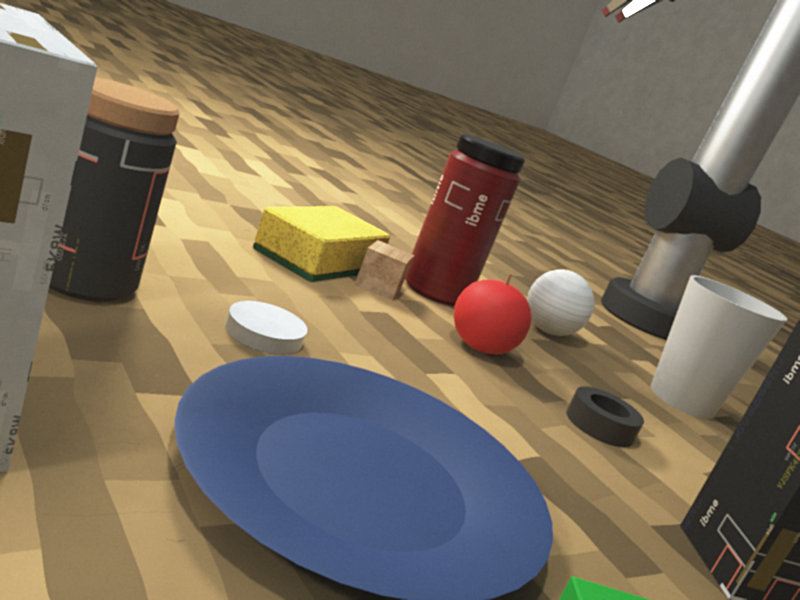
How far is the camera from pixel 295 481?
0.363 meters

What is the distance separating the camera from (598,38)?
4.557 m

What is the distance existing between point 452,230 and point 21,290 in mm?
458

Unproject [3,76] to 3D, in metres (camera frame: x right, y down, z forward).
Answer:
(-0.126, -0.071, 0.239)

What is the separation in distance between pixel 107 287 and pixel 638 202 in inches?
87.69

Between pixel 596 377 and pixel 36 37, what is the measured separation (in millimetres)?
542

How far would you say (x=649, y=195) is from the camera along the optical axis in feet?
3.019

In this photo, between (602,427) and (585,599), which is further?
(602,427)

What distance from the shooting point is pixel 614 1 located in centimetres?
123.6

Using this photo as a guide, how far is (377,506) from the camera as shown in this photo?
0.368 metres

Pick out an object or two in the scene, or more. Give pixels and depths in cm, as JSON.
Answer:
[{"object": "ball", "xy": [560, 302], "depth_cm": 71.3}, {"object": "cube", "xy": [384, 270], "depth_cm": 66.7}]

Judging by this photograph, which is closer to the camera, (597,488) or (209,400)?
(209,400)

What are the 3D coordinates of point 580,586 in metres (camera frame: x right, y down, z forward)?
(0.059, 0.094, 0.245)

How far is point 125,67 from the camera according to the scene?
1316mm

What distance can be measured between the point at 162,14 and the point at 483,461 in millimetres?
2573

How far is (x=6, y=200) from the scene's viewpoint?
10.11 inches

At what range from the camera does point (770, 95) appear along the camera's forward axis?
31.97 inches

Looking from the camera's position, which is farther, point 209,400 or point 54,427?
point 209,400
